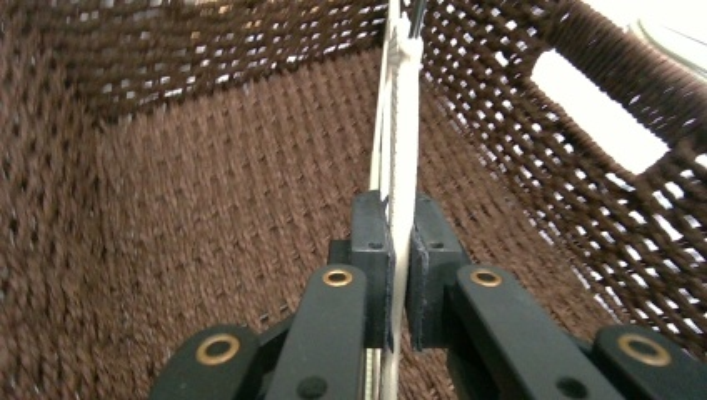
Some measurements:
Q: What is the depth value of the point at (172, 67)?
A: 25.3 centimetres.
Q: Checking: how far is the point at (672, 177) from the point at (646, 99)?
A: 3.7 centimetres.
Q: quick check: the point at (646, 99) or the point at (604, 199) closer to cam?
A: The point at (646, 99).
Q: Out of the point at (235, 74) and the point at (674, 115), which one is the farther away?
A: The point at (235, 74).
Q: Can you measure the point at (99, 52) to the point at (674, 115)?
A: 30.8 centimetres.
